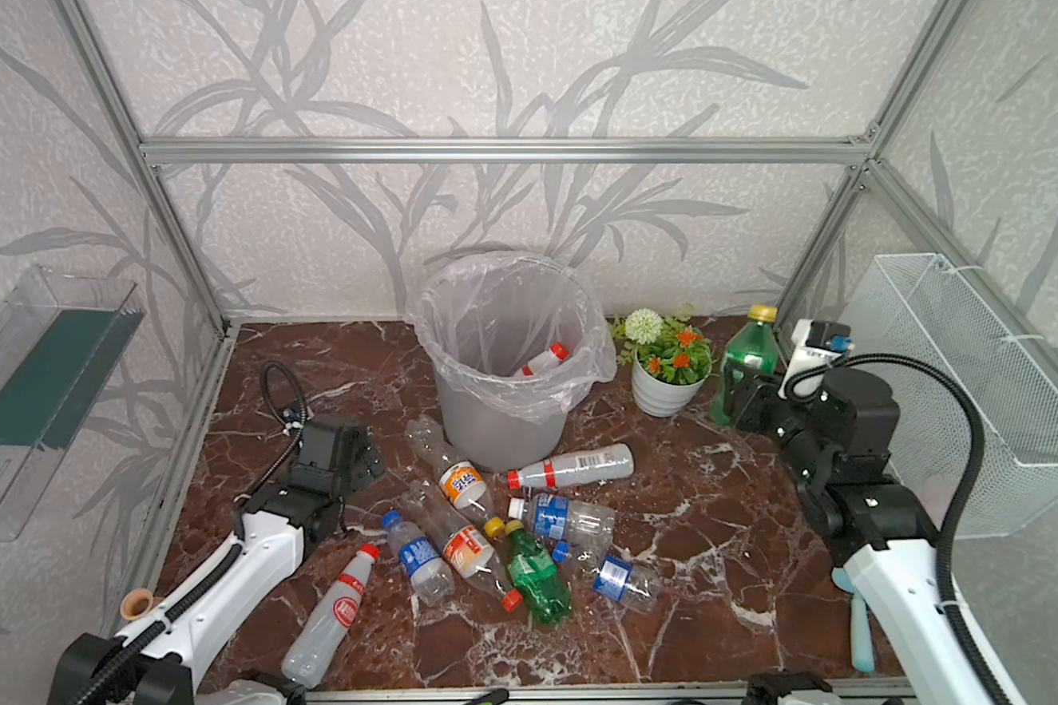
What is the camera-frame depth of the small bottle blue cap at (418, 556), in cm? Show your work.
Opposite edges: (392, 508), (445, 604)
True size ~ 16.9 cm
Size in pixels = sqrt((445 - 392)**2 + (604 - 508)**2) = 110 px
Focal length ~ 590 px
Distance = focal length * true size / size in pixels = 590 * 16.9 / 110 = 90.6 cm
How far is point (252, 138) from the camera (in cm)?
95.5
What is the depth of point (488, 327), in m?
1.024
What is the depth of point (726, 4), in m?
0.821
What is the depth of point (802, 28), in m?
0.844
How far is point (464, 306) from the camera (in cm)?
95.1
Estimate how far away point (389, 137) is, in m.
0.962
